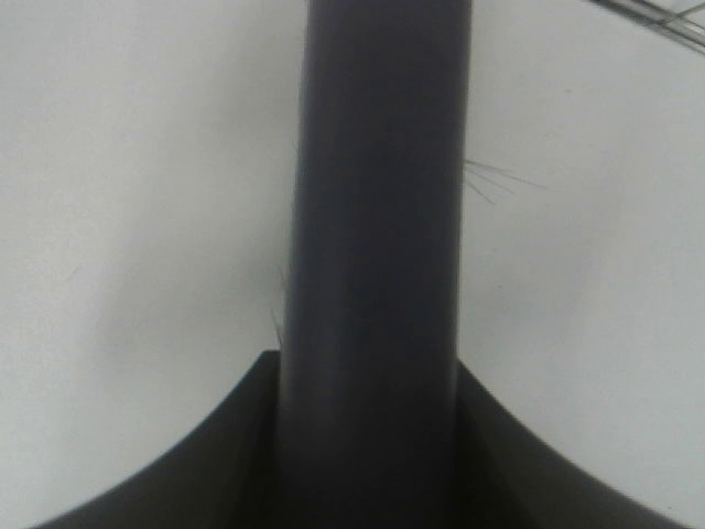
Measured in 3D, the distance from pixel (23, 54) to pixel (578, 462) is 251 mm.
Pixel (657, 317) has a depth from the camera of 234 mm.
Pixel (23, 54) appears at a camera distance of 166 mm.
